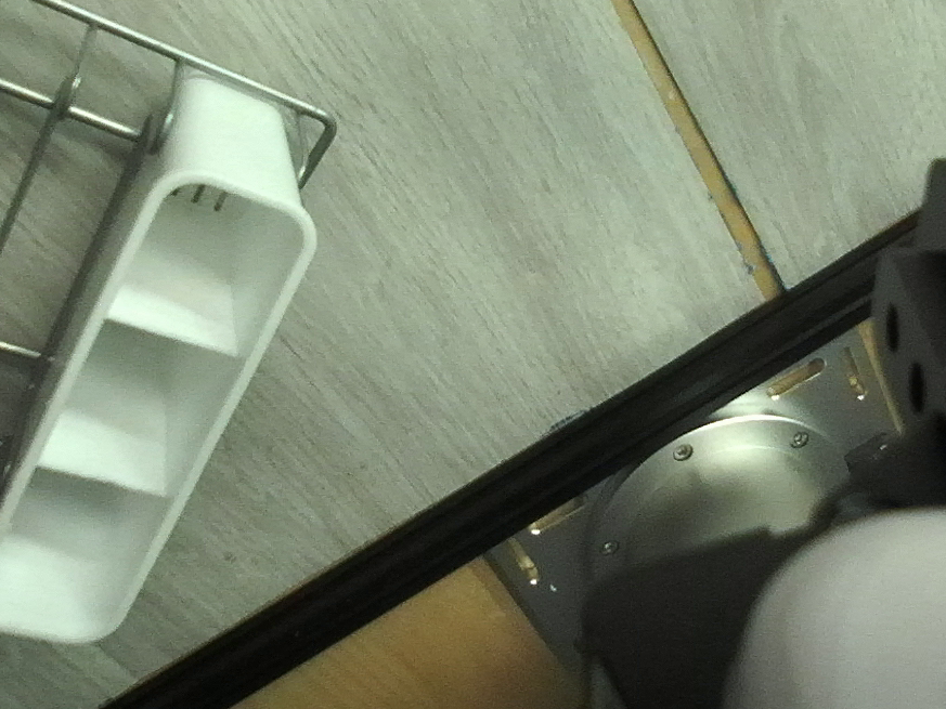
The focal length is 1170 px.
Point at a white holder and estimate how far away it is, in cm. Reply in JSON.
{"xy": [54, 573], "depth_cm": 35.5}
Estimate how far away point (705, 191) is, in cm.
46.2
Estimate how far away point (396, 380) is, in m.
0.459
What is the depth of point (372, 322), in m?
0.444
